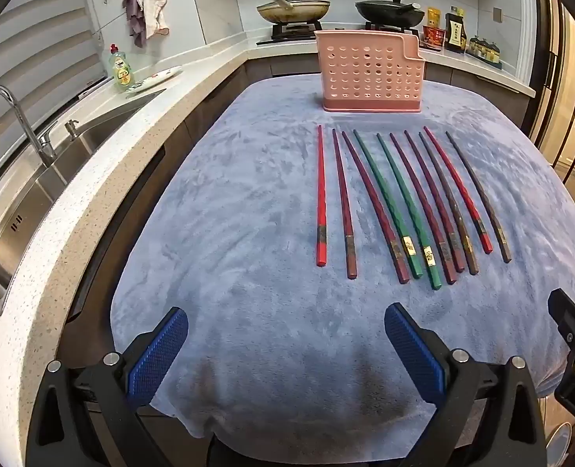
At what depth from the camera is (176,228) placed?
250 millimetres

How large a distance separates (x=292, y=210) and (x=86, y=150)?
70.4cm

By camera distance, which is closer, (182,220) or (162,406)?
(162,406)

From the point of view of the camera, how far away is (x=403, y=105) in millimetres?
349

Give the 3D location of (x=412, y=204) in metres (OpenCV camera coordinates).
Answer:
(0.126, -0.030, 0.221)

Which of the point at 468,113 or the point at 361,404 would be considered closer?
the point at 361,404

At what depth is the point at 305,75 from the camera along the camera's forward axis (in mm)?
542

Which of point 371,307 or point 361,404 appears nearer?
point 361,404

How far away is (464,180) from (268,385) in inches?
12.00

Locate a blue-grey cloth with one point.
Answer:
(243, 224)

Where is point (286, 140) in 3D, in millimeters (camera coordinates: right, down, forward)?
(-1, -134, 329)

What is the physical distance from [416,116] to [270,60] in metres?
0.622

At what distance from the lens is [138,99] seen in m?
0.470

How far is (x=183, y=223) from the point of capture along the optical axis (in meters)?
0.252

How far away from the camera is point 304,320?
0.171 m

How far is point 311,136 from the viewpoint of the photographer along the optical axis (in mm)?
326

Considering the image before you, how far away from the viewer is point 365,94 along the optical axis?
34.3 centimetres

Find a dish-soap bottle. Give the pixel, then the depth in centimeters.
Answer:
(120, 69), 59.2 centimeters

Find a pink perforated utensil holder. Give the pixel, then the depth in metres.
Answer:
(369, 73), 0.309 metres

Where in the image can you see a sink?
(48, 169)

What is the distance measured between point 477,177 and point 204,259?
0.340m
